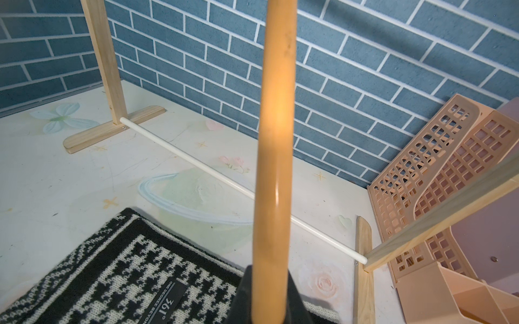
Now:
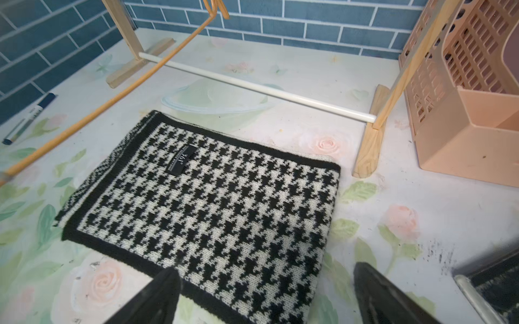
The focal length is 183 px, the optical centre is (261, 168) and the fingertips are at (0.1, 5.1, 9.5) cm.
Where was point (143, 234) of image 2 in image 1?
out of view
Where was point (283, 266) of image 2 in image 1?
out of view
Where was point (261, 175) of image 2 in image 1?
out of view
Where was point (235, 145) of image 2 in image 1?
[235, 284]
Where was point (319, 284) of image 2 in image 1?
out of view
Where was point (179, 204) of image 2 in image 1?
out of view
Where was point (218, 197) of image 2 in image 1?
out of view
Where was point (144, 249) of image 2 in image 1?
out of view
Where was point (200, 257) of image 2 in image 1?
out of view
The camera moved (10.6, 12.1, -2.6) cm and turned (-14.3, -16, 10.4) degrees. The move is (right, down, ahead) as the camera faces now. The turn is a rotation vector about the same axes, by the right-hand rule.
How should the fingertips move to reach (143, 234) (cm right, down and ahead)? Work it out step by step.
Same point in image 1: out of view, so can't triangulate
Depth ≈ 24.2 cm
Right of the camera ≈ -15.7 cm
Down from the camera ≈ 8.2 cm
From the fingertips = (right, down, depth) - fingertips = (-15.7, 8.2, 24.2) - (0.1, 5.1, 9.5) = (-15.8, 3.1, 14.7) cm
Is that point where the fingertips would close? no
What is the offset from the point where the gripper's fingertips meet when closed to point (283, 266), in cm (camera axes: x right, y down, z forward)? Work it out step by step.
Same point in image 1: out of view, so can't triangulate
Depth ≈ 21.3 cm
Right of the camera ≈ 2.5 cm
Down from the camera ≈ 10.7 cm
From the fingertips = (right, down, depth) - fingertips = (2.5, 10.7, 21.3) - (0.1, 5.1, 9.5) = (2.4, 5.6, 11.8) cm
Is that point where the fingertips would close? no
